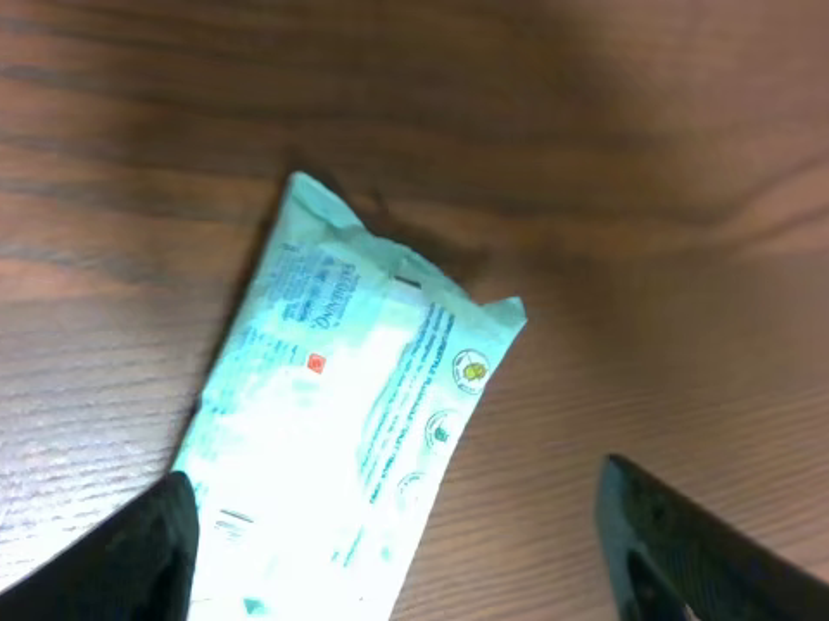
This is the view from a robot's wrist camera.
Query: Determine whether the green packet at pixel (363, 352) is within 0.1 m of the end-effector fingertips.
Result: yep
